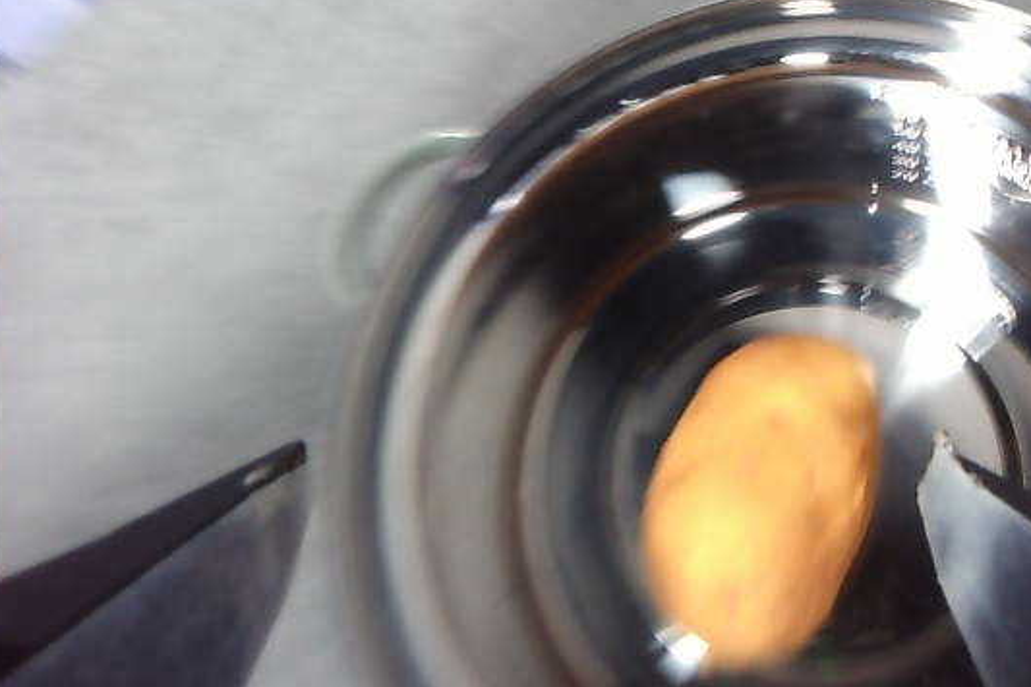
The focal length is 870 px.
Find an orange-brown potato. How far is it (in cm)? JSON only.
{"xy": [761, 496], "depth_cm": 22.5}
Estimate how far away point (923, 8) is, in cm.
22.1
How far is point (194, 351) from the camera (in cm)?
42.8
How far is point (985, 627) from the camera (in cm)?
11.4
